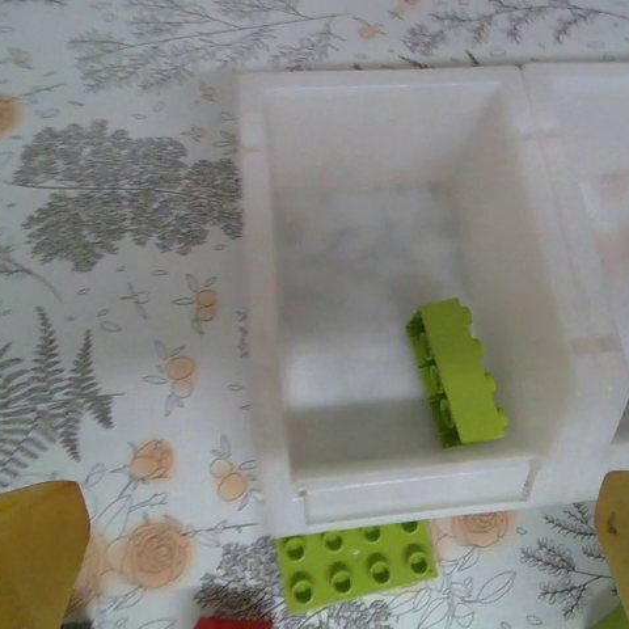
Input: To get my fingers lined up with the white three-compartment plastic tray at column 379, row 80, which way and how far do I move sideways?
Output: Right: 18 millimetres
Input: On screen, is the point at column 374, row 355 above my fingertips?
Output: Yes
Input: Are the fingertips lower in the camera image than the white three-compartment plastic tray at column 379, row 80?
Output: Yes
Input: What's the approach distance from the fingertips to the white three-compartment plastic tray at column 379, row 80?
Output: Roughly 161 millimetres
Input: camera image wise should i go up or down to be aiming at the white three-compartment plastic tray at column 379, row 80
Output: Up
